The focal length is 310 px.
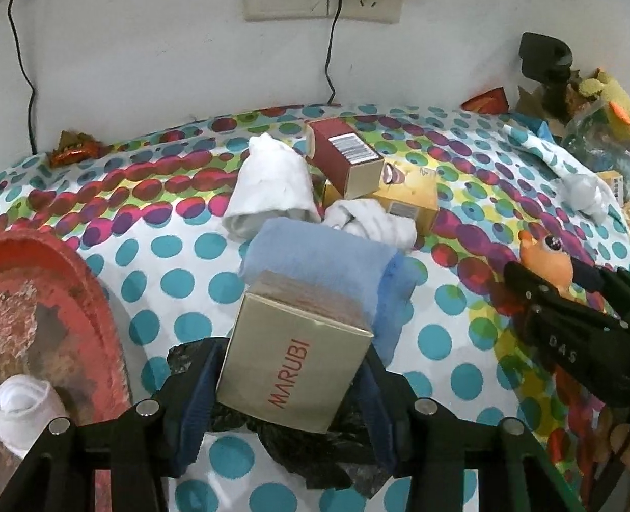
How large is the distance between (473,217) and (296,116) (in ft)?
0.713

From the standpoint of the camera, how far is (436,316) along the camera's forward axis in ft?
0.648

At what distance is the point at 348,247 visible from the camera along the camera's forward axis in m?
0.167

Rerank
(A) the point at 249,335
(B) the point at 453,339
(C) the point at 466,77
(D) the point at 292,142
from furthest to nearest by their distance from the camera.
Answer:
1. (C) the point at 466,77
2. (D) the point at 292,142
3. (B) the point at 453,339
4. (A) the point at 249,335

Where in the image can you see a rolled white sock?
(23, 410)

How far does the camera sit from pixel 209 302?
0.635 ft

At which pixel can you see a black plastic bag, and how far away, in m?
(319, 451), 0.103 m

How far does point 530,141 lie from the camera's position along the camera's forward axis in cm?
31.0

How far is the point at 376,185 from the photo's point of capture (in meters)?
0.215

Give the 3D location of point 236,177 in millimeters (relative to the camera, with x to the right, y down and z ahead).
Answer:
(-69, -71, 268)

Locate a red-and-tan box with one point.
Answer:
[344,155]

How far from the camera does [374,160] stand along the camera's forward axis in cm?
19.6

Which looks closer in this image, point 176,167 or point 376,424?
point 376,424

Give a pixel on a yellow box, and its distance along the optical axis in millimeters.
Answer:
(405,195), 221 millimeters

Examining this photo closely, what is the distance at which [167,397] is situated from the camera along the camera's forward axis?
7.2 centimetres

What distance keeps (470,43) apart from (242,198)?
0.375m

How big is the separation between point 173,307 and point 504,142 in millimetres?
428

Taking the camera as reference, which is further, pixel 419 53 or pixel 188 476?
pixel 419 53

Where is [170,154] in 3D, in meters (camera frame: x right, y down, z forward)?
(-0.146, -0.106, 0.287)

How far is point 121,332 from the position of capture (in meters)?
0.174

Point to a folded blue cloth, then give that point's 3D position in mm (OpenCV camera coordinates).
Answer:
(324, 261), at (5, 3, 162)

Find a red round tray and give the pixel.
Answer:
[7, 308]

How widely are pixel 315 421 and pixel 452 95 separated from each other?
0.445 meters
